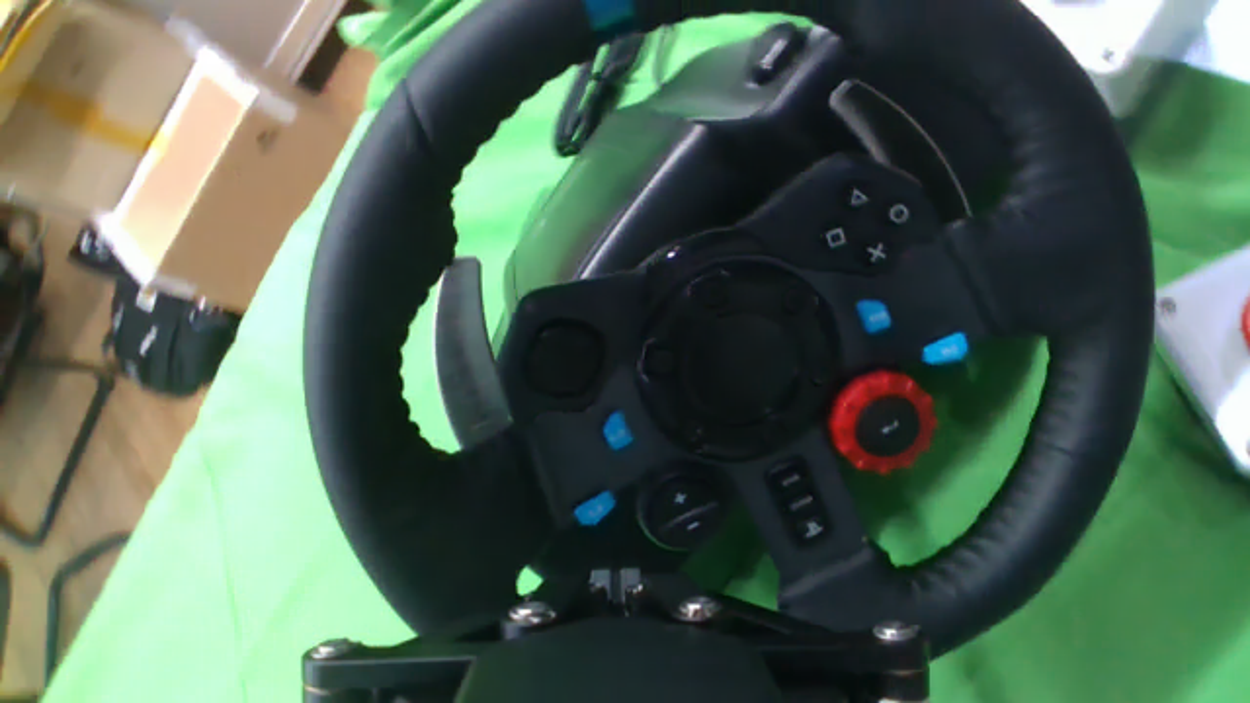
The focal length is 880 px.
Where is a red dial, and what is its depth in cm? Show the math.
Position in the image: (883, 420)
Edges: (847, 458), (918, 386)
Size in pixels = √((918 − 847)² + (458 − 386)²) = 101 px
True size ≈ 3.5 cm
Distance from the camera = focal length × true size ÷ size in pixels = 880 × 3.5 ÷ 101 = 30.5 cm
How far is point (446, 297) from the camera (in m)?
0.317
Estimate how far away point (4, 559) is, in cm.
280.5
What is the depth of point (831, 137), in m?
0.338
